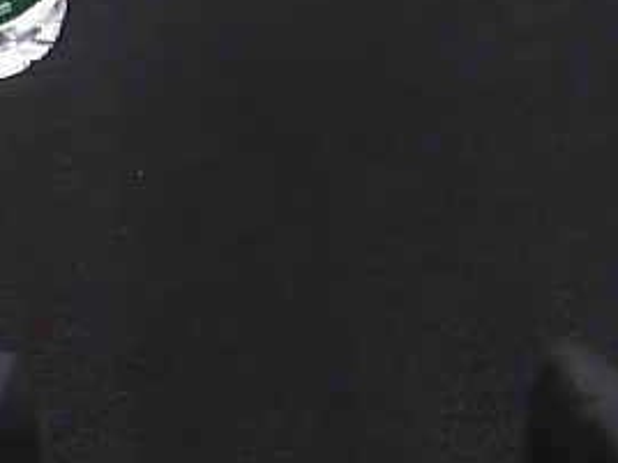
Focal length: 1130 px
[request] Which is closer: the spot at (x=266, y=339), the spot at (x=400, y=63)?
[reply] the spot at (x=266, y=339)
[request] Depth of the spot at (x=3, y=192) from the viewer?
[reply] 33.2 cm
[request] how far away is the spot at (x=61, y=215) from the camera in this shot
[reply] 32.7 cm
[request] How long would a straight line from the spot at (x=490, y=275) to the spot at (x=400, y=63) be?
[reply] 8.4 cm
[request] Report the depth value at the spot at (x=490, y=275).
[reply] 31.8 cm
[request] How far into the scene is the spot at (x=47, y=114), counting from the camera?
[reply] 34.9 cm
